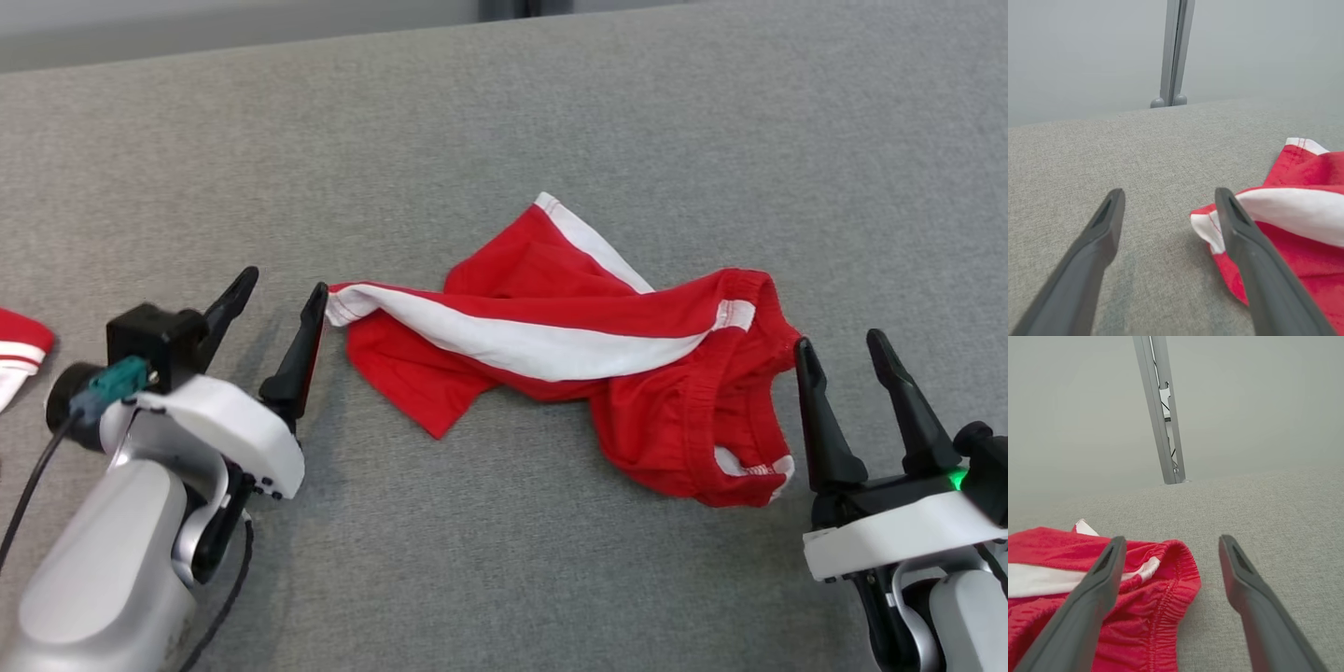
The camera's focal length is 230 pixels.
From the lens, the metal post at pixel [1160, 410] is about 62.0 cm away.
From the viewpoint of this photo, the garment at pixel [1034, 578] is 14.7 cm away.
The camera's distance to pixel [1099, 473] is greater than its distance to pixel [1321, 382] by 13.1 cm.
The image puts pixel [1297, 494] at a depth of 30.4 cm.
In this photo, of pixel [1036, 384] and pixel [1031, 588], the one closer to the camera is pixel [1031, 588].
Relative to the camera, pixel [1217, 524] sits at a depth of 26.7 cm.
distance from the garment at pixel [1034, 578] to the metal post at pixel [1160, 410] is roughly 55.7 cm
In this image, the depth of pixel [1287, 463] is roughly 67.4 cm.
